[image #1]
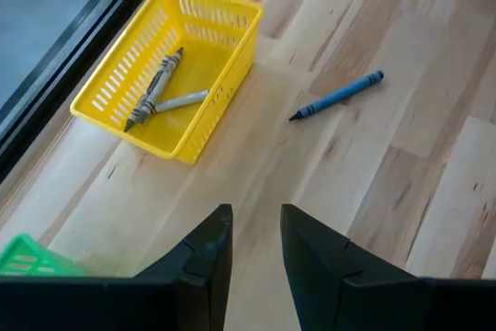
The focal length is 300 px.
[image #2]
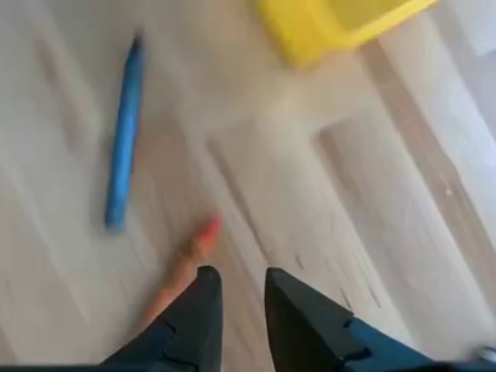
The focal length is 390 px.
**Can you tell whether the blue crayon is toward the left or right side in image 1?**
right

